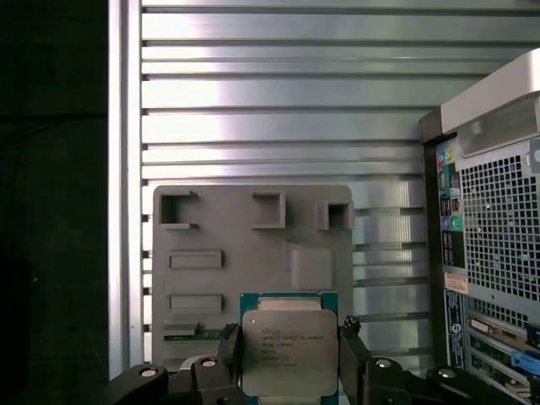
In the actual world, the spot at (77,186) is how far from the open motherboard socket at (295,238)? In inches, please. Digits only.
not in the image

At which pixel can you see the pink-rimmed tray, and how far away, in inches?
can't see any pink-rimmed tray

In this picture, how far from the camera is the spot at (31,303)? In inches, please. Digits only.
45.7

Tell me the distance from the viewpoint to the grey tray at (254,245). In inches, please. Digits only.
14.4

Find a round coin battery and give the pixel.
no round coin battery in view

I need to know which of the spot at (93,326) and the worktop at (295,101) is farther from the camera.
spot at (93,326)

